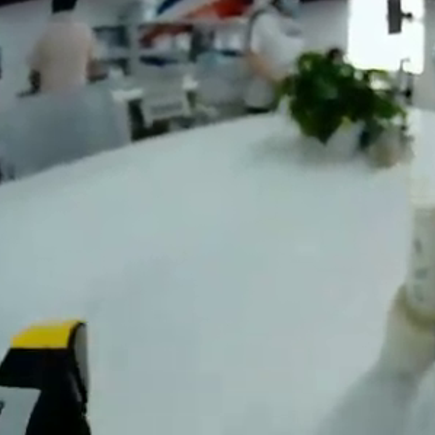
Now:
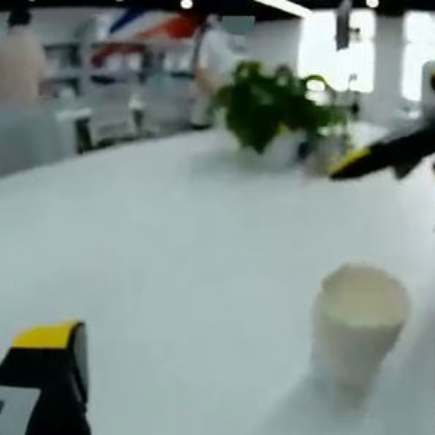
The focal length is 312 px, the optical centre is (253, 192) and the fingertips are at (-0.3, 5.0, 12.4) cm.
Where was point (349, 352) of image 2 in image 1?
[407, 346]
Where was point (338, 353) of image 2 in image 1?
[398, 347]
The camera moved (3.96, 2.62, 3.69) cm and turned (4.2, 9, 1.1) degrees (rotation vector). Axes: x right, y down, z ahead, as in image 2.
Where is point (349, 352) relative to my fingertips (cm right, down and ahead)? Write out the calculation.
In image 1: (407, 346)
Lens distortion: too large to triangulate
Depth ≈ 19.3 cm
Right of the camera ≈ 6.8 cm
Down from the camera ≈ 11.4 cm
From the fingertips = (right, down, depth) − fingertips = (6.8, 11.4, 19.3) − (-0.3, 5.0, 12.4) = (7.1, 6.4, 6.9) cm
Between the fingers? no
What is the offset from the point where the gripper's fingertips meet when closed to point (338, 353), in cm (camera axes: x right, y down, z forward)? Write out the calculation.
In image 1: (398, 347)
Lens distortion: too large to triangulate
Depth ≈ 19.8 cm
Right of the camera ≈ 6.2 cm
Down from the camera ≈ 11.7 cm
From the fingertips = (right, down, depth) − fingertips = (6.2, 11.7, 19.8) − (-0.3, 5.0, 12.4) = (6.5, 6.7, 7.4) cm
Between the fingers? no
